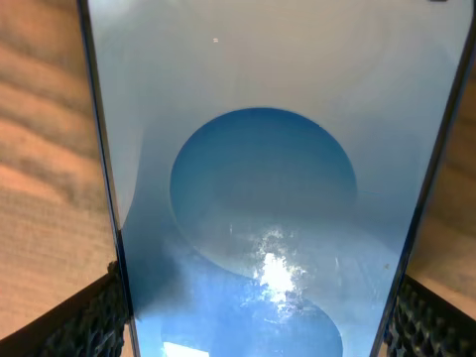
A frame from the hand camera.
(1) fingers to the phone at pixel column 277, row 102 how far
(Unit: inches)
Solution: 2.3
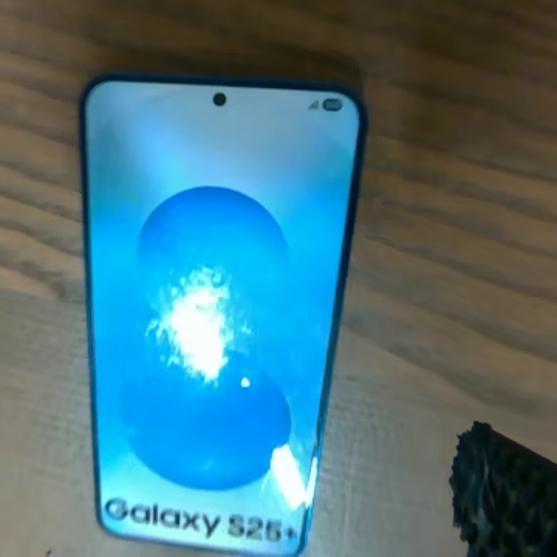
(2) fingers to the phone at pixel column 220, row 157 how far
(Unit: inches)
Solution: 2.9
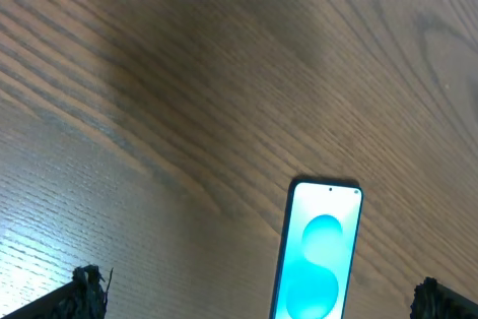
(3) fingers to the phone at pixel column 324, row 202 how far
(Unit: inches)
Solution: 8.0
